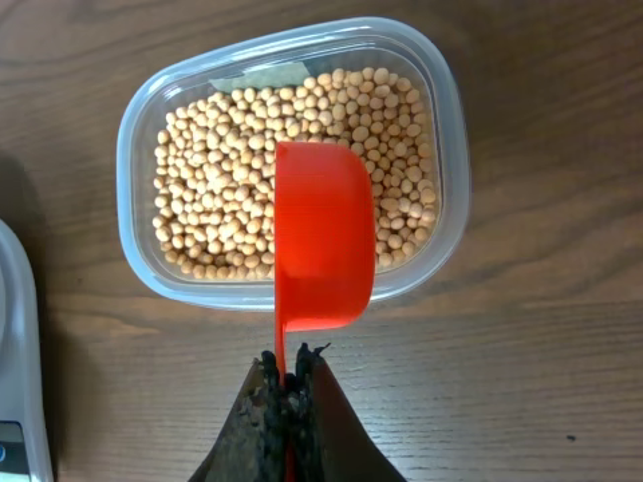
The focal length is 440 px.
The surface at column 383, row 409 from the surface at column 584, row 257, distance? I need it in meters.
0.127 m
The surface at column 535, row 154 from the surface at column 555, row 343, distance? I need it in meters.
0.095 m
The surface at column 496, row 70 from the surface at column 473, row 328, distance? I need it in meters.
0.136 m
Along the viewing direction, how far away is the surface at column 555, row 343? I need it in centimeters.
22.5 cm
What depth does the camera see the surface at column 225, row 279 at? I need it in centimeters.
20.1 cm
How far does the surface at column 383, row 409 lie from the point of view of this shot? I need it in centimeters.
24.3 cm
